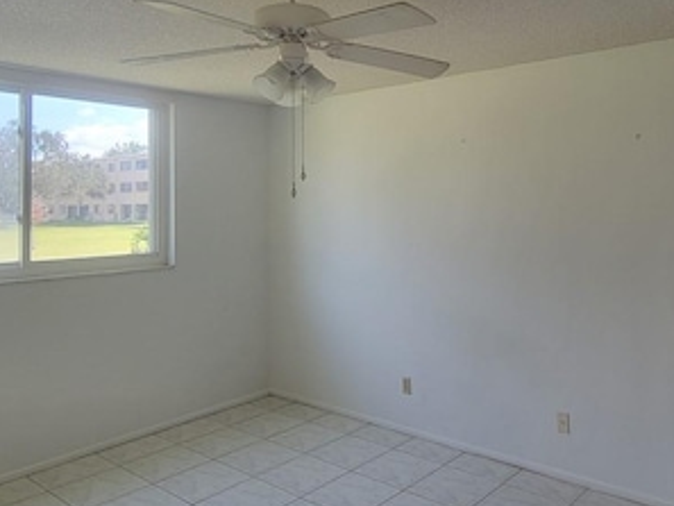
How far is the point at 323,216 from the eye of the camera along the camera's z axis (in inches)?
180

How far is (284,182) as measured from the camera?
4878 mm

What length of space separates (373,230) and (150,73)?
5.92 feet

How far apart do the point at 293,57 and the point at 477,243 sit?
2043 millimetres

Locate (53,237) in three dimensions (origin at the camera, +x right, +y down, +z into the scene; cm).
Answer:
(-177, -14, 394)

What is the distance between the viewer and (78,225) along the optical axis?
4.07 meters

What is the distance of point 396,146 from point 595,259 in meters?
1.56

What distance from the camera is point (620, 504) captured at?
3073mm

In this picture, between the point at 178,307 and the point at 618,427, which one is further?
the point at 178,307

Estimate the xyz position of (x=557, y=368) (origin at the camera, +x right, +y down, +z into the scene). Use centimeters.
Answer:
(129, 64, 334)

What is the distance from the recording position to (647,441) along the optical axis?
9.91ft

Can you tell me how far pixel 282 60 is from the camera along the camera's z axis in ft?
6.56

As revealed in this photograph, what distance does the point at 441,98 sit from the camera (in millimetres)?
3719

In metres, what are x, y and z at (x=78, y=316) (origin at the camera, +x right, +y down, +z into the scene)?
(-1.61, 0.36, 3.99)

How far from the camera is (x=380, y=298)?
4231mm

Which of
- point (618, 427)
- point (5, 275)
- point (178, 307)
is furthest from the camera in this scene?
point (178, 307)

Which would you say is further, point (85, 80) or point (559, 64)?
point (85, 80)

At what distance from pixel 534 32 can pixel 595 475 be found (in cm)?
240

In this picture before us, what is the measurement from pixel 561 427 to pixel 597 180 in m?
1.42

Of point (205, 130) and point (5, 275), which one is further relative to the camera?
point (205, 130)

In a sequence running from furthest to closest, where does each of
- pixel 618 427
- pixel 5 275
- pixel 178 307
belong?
1. pixel 178 307
2. pixel 5 275
3. pixel 618 427

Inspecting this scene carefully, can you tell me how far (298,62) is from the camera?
6.62ft

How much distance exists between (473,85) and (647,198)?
1.27 metres
